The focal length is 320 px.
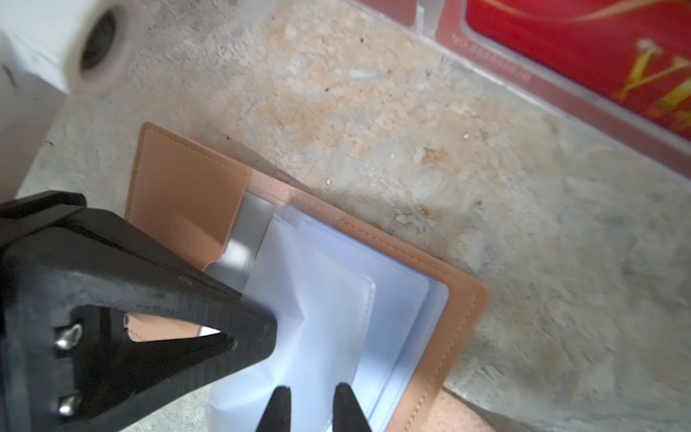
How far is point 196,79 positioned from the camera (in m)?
0.149

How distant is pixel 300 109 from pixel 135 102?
3.88 inches

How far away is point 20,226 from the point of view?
81mm

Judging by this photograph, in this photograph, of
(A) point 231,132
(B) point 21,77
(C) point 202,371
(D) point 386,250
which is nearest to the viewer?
(B) point 21,77

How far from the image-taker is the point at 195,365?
0.101 metres

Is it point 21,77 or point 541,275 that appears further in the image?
point 541,275

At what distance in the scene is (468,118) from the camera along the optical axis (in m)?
0.119

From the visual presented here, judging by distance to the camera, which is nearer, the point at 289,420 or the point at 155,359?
the point at 289,420

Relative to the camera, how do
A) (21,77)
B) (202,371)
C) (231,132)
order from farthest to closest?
(231,132)
(202,371)
(21,77)

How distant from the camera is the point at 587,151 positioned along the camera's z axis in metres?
0.110

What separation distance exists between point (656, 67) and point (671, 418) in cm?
9.6

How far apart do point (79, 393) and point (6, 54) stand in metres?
0.089

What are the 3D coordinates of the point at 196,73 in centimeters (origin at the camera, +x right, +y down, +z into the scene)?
(-7.4, -6.5, 14.9)

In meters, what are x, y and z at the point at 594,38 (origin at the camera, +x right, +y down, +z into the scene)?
(0.062, -0.042, 0.090)

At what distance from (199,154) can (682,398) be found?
18.7cm

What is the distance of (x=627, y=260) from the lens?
11.0 cm

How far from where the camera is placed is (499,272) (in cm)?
11.9

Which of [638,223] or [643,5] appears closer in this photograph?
[643,5]

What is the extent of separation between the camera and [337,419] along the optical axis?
78 millimetres

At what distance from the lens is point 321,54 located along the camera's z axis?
132mm

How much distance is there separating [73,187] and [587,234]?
0.256 metres

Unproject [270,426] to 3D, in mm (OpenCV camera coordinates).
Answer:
(-18, 47, 74)

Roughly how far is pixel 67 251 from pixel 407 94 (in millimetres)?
120
